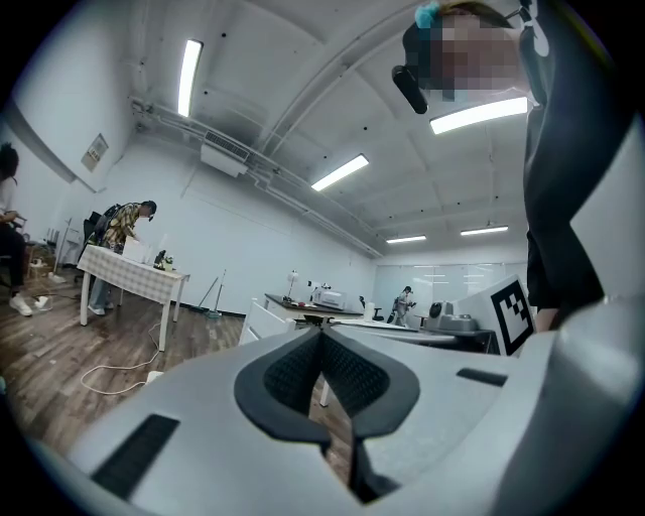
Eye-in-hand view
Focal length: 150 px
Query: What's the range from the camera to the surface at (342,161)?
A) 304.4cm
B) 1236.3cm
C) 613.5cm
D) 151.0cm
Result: A) 304.4cm
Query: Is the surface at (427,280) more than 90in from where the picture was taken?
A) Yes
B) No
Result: A) Yes
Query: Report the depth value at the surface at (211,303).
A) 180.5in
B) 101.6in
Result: B) 101.6in
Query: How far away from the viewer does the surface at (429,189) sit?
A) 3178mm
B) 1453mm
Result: A) 3178mm
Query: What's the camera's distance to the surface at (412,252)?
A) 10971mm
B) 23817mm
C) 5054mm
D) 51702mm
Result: C) 5054mm
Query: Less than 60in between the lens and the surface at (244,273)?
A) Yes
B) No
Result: B) No
